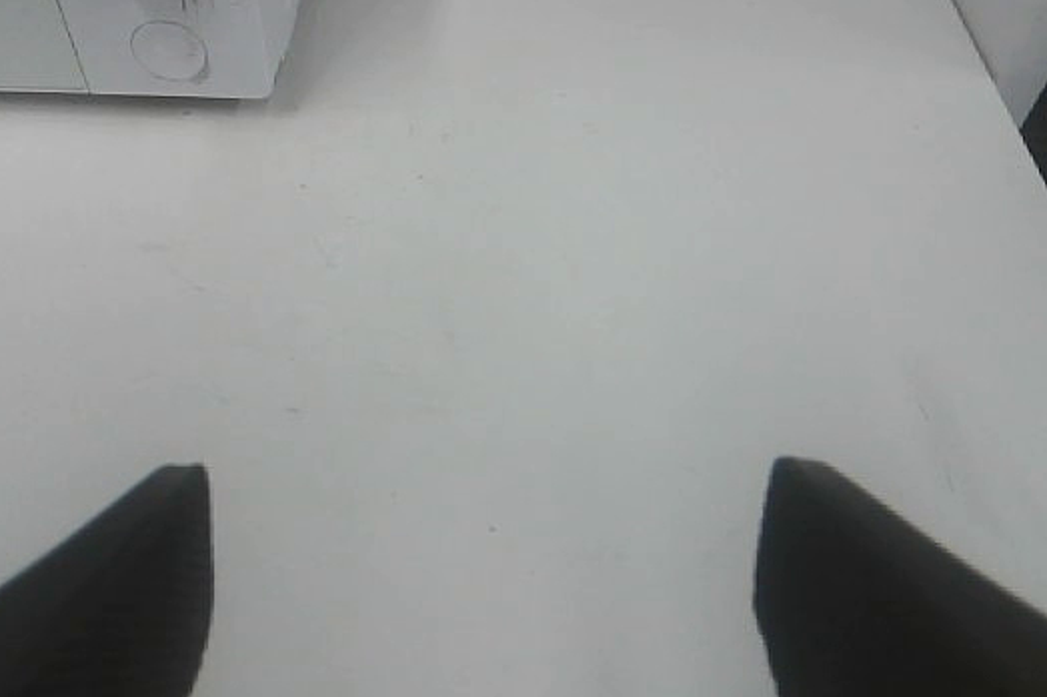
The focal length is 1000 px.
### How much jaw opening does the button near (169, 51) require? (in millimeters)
Around 36 millimeters, I'd say.

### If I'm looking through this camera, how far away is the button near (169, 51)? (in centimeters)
49 centimeters or so.

